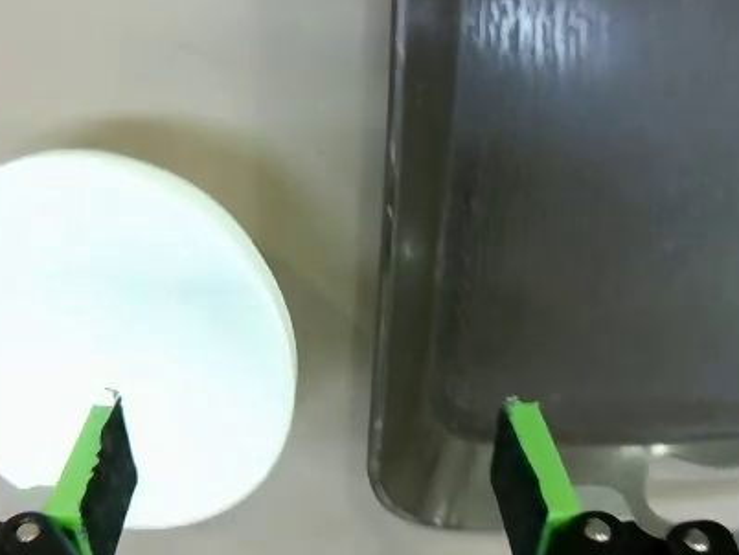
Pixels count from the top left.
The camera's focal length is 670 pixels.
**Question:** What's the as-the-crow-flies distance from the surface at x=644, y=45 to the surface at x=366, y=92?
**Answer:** about 8.2 cm

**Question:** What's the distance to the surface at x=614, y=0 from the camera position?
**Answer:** about 16.6 cm

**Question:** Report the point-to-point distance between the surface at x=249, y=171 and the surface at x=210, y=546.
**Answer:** about 16.1 cm

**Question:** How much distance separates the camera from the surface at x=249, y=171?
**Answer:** about 19.3 cm

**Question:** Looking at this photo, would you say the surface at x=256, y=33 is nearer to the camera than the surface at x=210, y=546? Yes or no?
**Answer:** yes

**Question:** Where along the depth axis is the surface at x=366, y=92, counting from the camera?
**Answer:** about 18.3 cm

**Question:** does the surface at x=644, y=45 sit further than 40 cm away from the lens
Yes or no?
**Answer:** no

